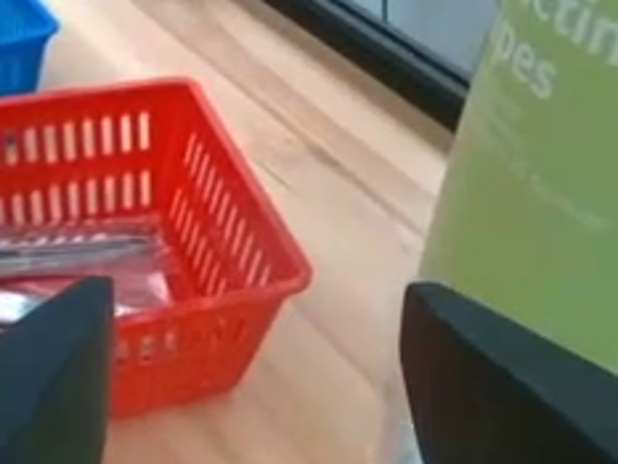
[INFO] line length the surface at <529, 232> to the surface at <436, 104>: 19.0cm
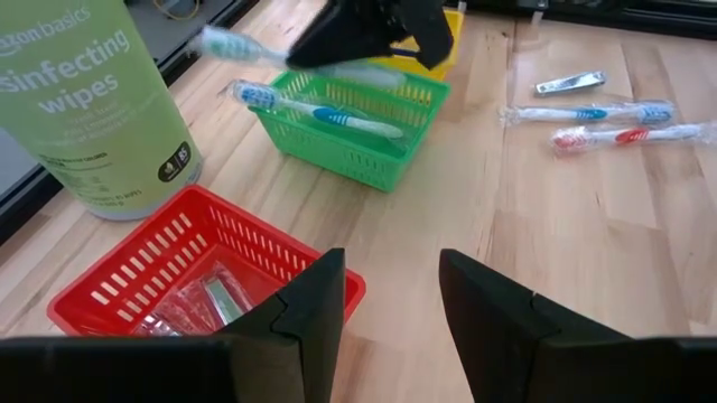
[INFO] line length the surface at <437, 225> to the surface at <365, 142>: 11.4cm
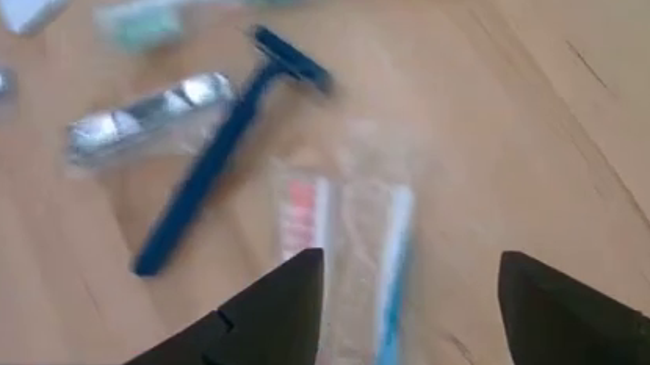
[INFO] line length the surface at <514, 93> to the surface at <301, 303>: 13.7cm
